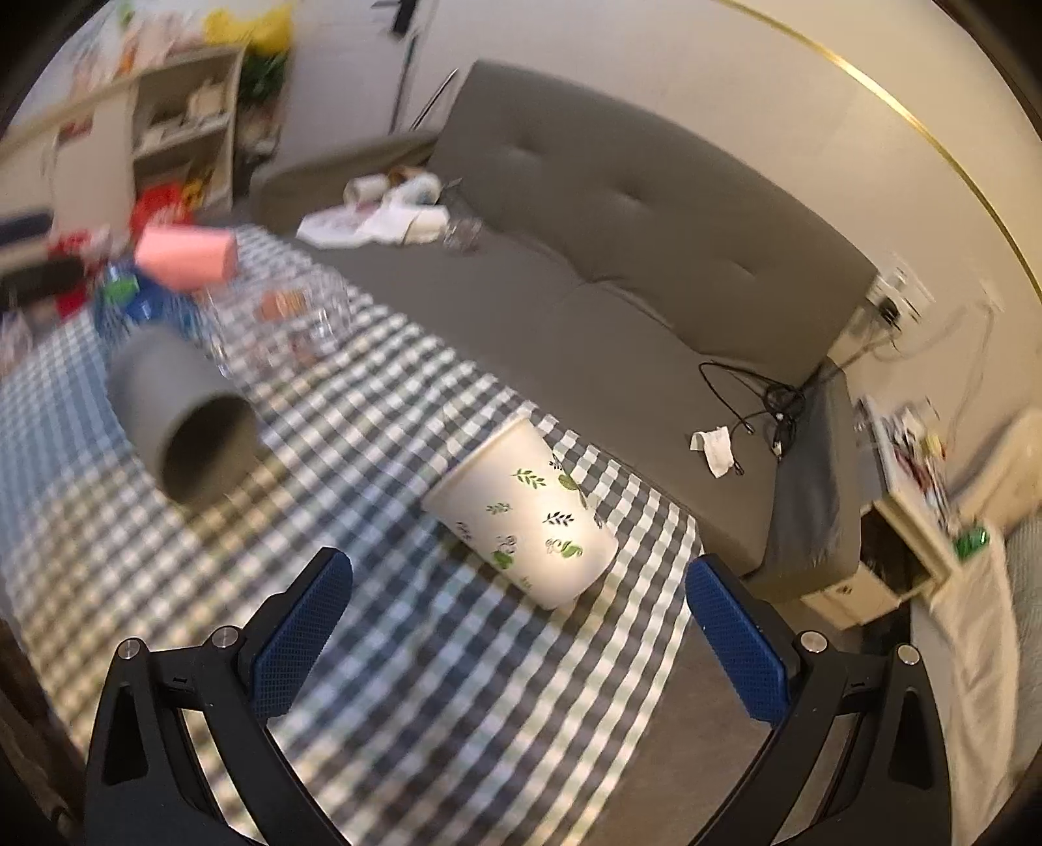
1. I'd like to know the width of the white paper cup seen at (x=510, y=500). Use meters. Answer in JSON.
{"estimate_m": 0.057}
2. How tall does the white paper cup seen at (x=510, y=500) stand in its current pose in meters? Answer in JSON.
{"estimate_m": 0.070}
